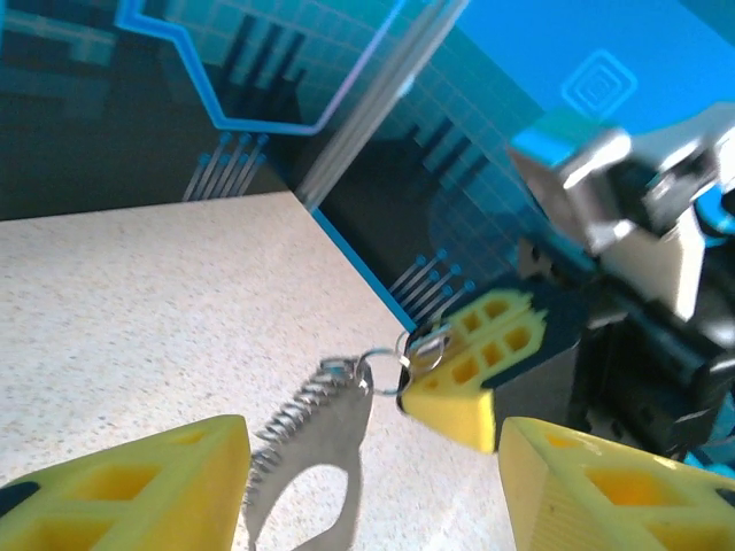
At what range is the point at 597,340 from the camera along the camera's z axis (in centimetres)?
16.5

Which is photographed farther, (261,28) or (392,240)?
(392,240)

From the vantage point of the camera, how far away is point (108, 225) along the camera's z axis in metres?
0.57

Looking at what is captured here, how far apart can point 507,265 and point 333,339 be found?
30.9 cm

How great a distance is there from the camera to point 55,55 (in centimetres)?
39.3

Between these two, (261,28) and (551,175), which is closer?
(551,175)

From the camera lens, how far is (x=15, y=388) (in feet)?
1.29

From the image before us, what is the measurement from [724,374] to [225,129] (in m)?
0.61

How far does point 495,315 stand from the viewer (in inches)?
7.52

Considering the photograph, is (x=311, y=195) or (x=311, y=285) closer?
(x=311, y=285)

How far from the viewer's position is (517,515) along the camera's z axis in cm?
8.4

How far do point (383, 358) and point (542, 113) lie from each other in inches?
17.50

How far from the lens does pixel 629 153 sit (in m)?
0.14

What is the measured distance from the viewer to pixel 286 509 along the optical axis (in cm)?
46.7

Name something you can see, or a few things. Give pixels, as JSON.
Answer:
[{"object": "silvery coil", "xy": [288, 418]}, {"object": "keyring", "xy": [333, 460]}]

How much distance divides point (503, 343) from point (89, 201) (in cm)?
56.0

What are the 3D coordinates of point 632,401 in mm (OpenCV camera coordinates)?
(99, 47, 166)

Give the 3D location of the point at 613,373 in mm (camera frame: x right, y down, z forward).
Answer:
(96, 38, 172)
